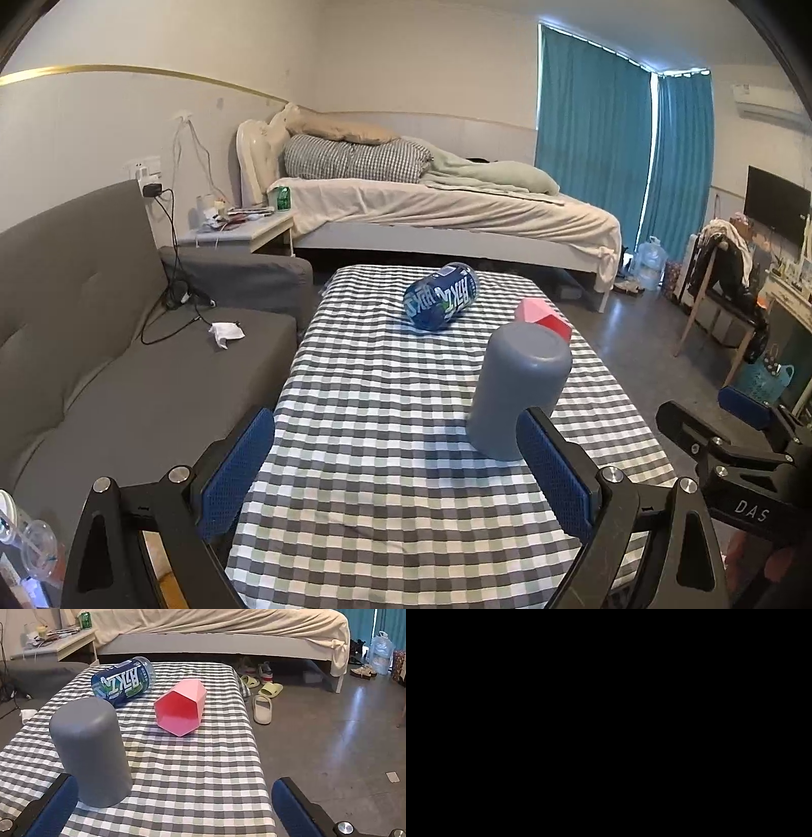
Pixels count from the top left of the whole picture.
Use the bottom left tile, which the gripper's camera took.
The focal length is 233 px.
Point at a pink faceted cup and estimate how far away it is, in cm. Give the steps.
Location: (181, 707)
Edges: (168, 690), (198, 726)
Size in the image = sqrt((198 - 168)^2 + (726 - 690)^2) = 47 px
Real size ≈ 6.4 cm
Distance = focal length * real size / size in the image = 233 * 6.4 / 47 = 31.7 cm
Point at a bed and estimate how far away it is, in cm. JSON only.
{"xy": [214, 622], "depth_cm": 140.9}
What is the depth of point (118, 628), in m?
1.519
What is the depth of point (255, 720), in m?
1.241
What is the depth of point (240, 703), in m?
0.403
